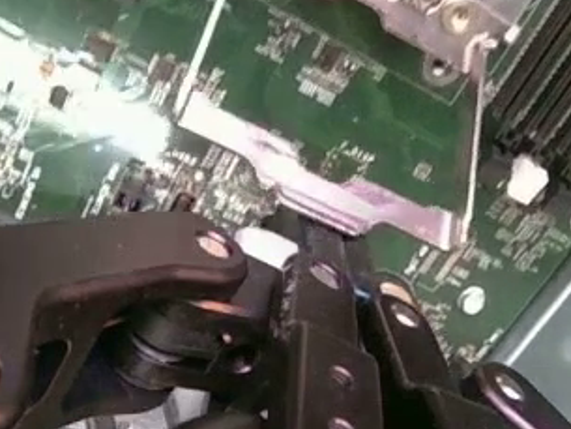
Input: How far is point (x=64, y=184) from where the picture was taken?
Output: 198 mm
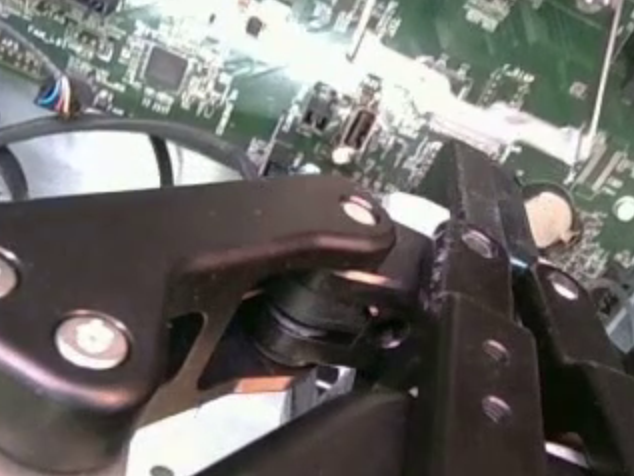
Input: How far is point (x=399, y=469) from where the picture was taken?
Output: 76 mm
